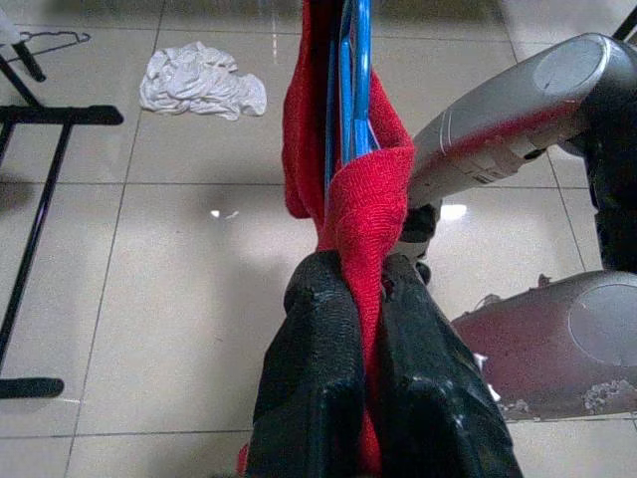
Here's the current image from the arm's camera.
Order the spot at (315, 261) and the spot at (72, 433) by distance to the camera: which is closest? spot at (315, 261)
Tell me how far into the scene the spot at (129, 323) sits, measured from the camera. (in cm) Digits only. 87.4
Tell me the distance from the viewpoint to the spot at (20, 340). (in cm) Digits only. 84.4
Compute the depth of the spot at (123, 177) in camera coordinates. (in cm) Digits only. 101.5
